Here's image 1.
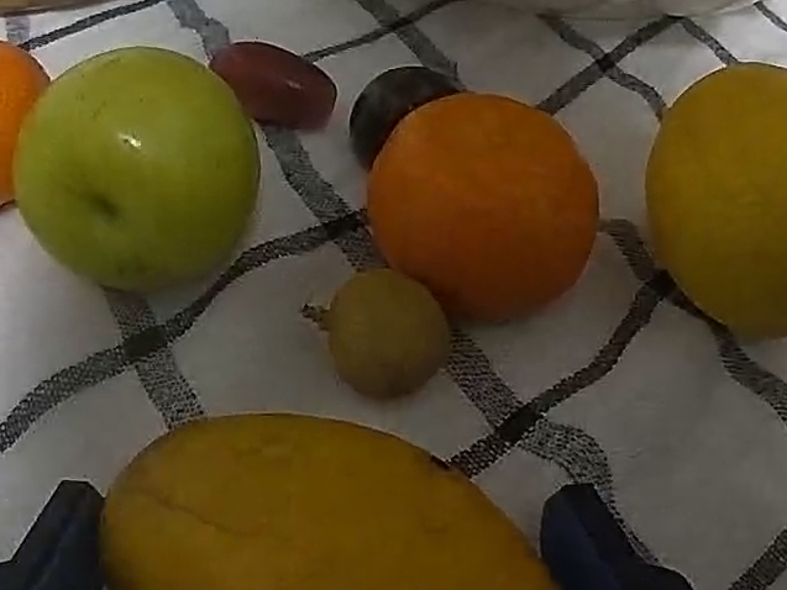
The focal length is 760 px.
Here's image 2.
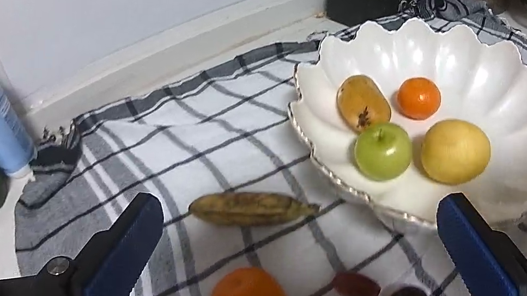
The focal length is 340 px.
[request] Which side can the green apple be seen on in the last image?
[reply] Right.
